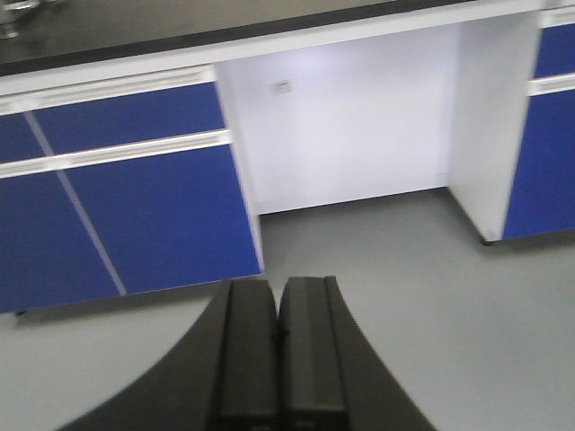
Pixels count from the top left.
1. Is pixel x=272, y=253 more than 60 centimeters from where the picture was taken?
yes
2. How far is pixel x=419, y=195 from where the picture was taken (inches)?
approximately 60.2 inches
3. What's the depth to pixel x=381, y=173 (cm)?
approximately 147.7 centimeters
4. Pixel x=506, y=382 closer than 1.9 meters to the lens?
yes
